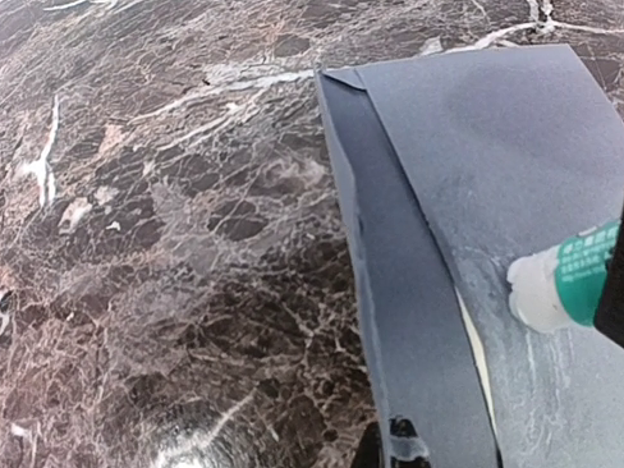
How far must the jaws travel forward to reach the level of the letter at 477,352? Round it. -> 2cm.
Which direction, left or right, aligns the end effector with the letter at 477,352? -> Right.
